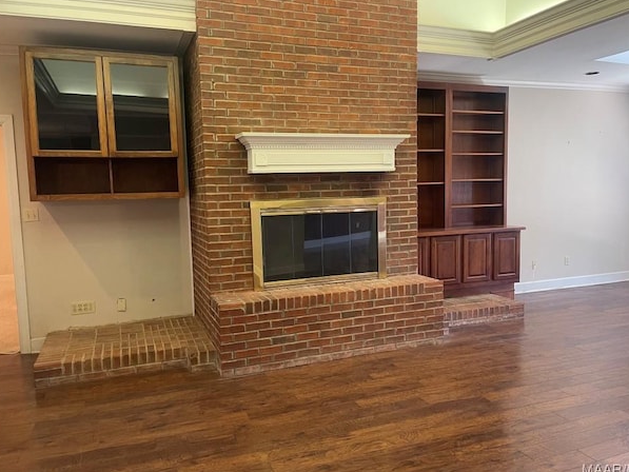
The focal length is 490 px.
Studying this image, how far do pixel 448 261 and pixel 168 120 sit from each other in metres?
3.05

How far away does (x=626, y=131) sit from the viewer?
630 centimetres

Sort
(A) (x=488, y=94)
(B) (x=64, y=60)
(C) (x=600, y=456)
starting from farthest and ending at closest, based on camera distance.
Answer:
(A) (x=488, y=94) → (B) (x=64, y=60) → (C) (x=600, y=456)

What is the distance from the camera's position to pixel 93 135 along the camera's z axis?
363 cm

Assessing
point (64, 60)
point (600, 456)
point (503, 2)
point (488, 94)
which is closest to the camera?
point (600, 456)

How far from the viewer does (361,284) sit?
13.0 ft

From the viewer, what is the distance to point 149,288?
14.2 feet

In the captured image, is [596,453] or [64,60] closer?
[596,453]

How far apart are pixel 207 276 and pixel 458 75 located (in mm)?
3554

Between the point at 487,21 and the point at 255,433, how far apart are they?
164 inches

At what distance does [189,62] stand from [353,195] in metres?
1.72

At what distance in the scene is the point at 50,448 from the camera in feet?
8.35

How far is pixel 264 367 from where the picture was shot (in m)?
3.57

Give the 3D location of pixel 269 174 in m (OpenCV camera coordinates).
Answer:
(-0.35, -0.48, 3.75)

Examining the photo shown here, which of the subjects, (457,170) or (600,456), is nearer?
(600,456)

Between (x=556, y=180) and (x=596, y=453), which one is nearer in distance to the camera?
(x=596, y=453)

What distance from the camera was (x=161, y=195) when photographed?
3929 mm

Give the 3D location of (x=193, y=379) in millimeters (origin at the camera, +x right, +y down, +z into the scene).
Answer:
(-844, 1002, 3402)

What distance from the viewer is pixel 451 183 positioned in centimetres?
539

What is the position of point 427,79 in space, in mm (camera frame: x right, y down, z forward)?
(1220, -1692, 5215)

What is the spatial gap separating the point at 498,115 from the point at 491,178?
72 cm

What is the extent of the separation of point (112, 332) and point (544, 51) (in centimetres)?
452

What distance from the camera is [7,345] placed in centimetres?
416
